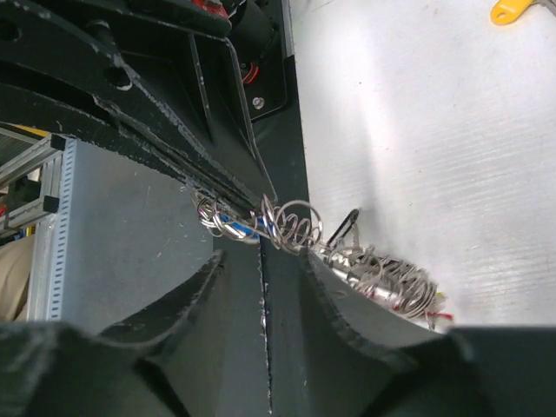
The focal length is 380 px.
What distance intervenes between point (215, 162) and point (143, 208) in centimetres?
40.1

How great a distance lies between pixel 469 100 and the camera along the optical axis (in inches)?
12.11

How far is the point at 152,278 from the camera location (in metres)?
0.478

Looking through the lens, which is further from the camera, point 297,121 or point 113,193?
point 113,193

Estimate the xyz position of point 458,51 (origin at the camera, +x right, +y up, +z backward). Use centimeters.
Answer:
(15.2, 13.3, -32.1)

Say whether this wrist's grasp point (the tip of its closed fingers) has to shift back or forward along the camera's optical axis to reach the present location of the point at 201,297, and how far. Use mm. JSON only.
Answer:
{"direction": "back", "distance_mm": 56}

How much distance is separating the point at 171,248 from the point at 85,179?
0.269 meters

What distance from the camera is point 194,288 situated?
99 millimetres

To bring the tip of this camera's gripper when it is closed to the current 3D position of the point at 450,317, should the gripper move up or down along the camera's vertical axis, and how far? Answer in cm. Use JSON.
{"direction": "down", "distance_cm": 6.2}

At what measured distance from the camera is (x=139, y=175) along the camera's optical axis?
0.541m

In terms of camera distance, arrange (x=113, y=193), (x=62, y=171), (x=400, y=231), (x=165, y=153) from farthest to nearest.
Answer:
(x=62, y=171) → (x=113, y=193) → (x=400, y=231) → (x=165, y=153)

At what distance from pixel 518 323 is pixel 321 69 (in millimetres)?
290

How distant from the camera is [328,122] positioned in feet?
1.239

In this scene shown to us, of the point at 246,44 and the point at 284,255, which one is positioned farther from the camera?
the point at 246,44

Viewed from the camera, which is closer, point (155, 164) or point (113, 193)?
point (155, 164)

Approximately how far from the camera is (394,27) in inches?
14.17

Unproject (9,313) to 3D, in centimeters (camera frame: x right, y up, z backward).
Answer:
(-58.0, -22.7, -78.5)

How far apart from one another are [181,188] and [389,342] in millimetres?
448

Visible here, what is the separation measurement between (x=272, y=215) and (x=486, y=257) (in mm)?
193

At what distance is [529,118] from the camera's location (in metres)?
0.281

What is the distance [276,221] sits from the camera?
0.553 feet

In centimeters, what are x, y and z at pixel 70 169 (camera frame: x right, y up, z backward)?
(-37.5, 7.0, -66.4)

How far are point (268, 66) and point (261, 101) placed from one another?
0.042m

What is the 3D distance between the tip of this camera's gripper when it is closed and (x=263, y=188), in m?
0.035

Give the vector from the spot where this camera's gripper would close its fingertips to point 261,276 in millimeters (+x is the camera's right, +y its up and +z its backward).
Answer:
(-12, -51, -234)

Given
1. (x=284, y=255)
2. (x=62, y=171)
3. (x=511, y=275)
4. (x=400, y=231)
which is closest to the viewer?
(x=511, y=275)

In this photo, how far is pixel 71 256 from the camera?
0.602 metres
